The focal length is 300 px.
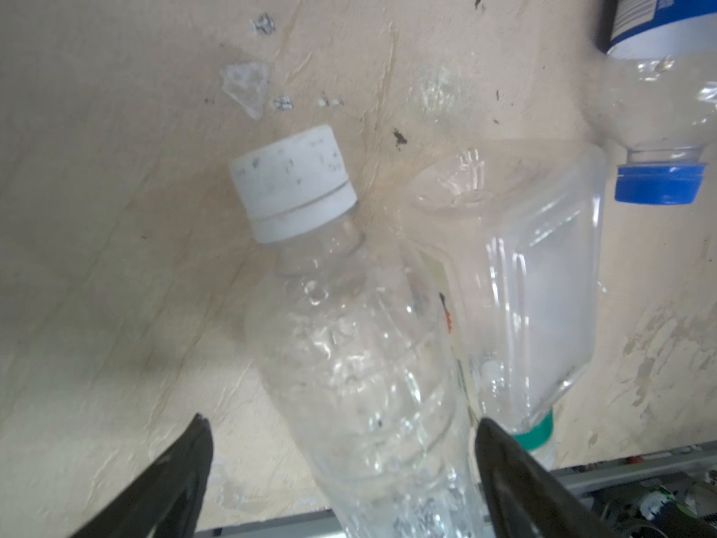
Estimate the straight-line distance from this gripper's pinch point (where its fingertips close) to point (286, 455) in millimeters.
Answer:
67

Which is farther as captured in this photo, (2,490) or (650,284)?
(650,284)

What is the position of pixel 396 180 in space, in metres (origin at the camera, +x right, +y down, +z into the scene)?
(0.016, -0.037, 0.134)

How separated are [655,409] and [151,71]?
0.459 m

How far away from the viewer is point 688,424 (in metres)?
0.363

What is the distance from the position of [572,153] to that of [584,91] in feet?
0.104

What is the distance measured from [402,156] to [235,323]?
0.318 feet

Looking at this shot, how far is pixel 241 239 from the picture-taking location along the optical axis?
0.112 m

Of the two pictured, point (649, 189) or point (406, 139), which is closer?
point (406, 139)

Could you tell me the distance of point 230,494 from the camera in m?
0.137

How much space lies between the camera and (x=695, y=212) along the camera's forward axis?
9.97 inches

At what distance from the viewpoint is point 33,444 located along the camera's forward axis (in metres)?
0.100

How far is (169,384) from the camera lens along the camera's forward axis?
114 millimetres

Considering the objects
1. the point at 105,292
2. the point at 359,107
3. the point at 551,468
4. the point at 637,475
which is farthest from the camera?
the point at 637,475

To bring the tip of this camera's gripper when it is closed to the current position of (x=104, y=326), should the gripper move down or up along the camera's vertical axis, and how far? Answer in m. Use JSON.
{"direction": "up", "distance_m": 0.029}

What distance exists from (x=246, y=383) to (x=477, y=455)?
9.0 centimetres

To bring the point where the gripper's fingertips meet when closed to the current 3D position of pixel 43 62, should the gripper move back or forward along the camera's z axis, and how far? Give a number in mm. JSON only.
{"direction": "back", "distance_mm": 17}

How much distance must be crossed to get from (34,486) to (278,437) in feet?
0.283

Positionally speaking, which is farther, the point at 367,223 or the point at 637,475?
the point at 637,475

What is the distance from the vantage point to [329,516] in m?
0.166

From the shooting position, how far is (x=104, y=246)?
9.5 centimetres

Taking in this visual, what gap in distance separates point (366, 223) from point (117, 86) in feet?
0.313

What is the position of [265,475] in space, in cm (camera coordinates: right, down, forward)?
(-4.5, 9.1, 14.2)

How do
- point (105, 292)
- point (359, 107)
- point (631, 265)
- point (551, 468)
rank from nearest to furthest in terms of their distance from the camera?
point (105, 292) → point (359, 107) → point (631, 265) → point (551, 468)

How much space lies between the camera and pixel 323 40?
0.108 metres

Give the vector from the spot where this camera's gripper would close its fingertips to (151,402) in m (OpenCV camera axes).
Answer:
(-0.074, 0.000, 0.017)

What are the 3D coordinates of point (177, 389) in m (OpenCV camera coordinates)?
(-0.072, 0.044, 0.116)
